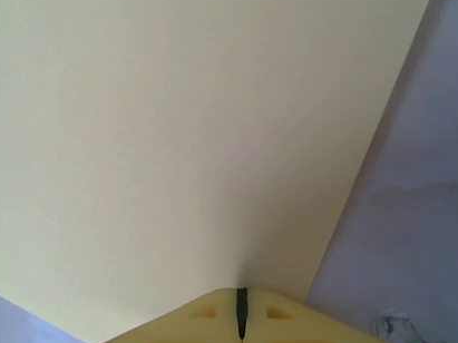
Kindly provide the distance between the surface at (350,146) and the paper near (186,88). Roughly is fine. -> Around 35 millimeters.
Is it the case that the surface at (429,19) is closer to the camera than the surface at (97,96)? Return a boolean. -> true
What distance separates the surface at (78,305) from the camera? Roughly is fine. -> It's roughly 116 millimeters from the lens.
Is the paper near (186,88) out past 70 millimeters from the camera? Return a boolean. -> true
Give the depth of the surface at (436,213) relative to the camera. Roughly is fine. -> Maybe 76 millimeters.
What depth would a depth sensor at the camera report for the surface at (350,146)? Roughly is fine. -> That's 79 millimeters.
